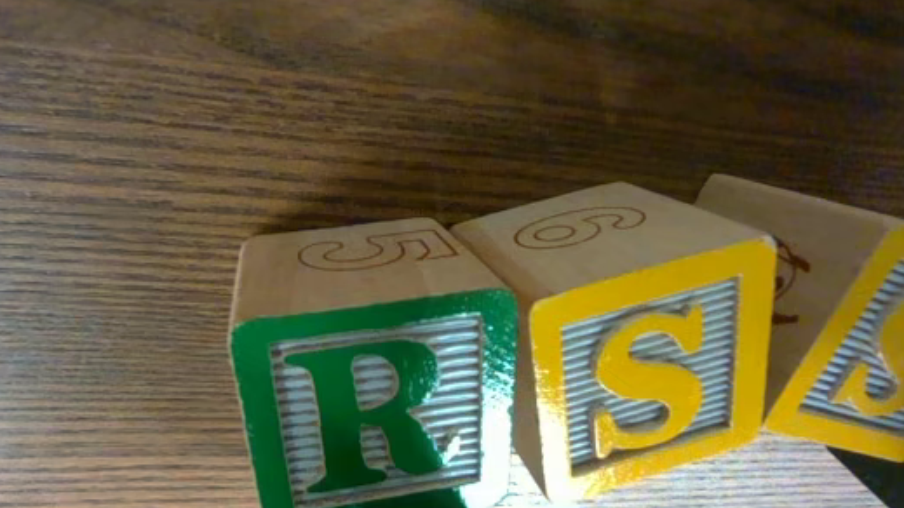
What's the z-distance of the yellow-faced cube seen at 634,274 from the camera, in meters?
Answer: I'd say 0.062 meters.
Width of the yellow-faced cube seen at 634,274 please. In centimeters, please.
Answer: 3.2 centimeters or so.
